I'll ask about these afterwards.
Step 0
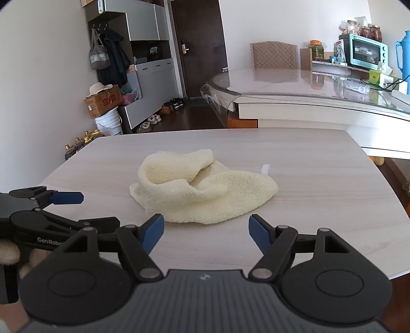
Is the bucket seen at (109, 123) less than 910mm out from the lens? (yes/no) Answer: no
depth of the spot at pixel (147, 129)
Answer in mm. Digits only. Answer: 2378
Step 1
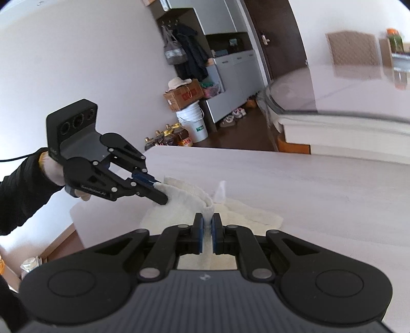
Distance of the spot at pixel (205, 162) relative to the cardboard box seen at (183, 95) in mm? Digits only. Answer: 1819
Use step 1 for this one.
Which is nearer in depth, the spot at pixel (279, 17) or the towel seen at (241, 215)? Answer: towel seen at (241, 215)
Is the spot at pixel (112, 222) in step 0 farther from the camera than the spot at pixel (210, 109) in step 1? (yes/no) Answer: no
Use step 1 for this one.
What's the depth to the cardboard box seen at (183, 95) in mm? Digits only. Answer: 2020
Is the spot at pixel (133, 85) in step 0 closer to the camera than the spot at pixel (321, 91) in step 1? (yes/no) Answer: no
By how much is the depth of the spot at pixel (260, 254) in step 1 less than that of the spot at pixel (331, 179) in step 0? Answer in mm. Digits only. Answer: 192
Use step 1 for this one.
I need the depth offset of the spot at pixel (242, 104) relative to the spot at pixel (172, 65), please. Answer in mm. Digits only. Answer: 606
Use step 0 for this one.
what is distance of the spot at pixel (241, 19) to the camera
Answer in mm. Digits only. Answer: 1357
